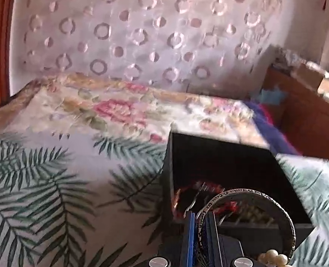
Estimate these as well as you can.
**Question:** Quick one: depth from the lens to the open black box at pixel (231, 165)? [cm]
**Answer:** 26.1

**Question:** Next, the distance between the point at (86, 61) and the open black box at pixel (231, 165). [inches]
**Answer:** 76.1

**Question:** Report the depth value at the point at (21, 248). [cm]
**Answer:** 15.4

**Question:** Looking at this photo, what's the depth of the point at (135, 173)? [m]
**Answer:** 0.269

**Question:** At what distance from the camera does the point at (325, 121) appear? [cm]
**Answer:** 133.1

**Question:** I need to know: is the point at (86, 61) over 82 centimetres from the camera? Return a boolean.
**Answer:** true

